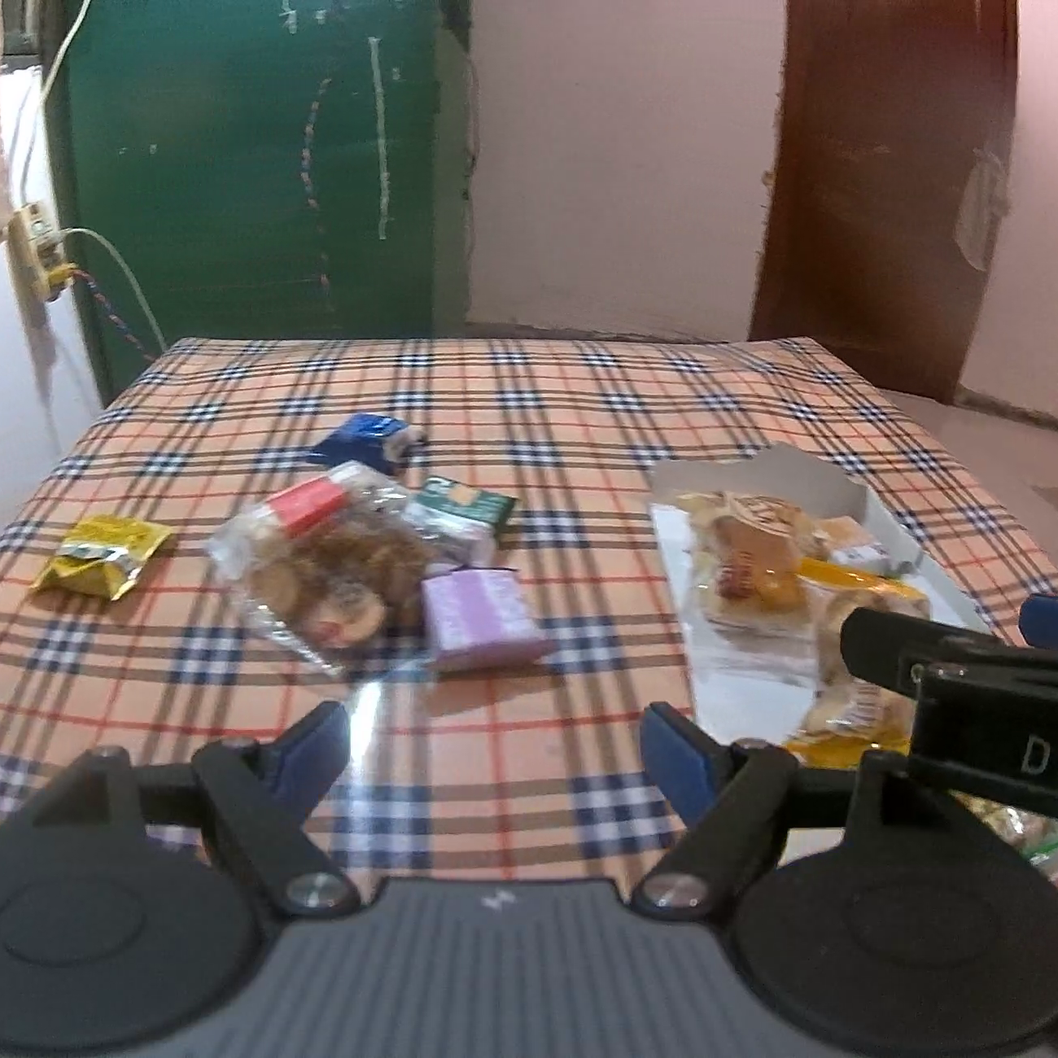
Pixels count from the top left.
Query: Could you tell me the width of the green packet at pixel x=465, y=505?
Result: The green packet at pixel x=465, y=505: about 5.6 cm.
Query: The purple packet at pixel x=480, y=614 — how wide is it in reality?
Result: roughly 5.1 cm
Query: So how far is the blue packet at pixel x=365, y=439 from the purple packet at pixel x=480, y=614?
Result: ~18.3 cm
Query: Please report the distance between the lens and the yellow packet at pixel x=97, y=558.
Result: The camera is 30.8 cm from the yellow packet at pixel x=97, y=558.
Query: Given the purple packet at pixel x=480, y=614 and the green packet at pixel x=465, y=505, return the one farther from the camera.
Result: the green packet
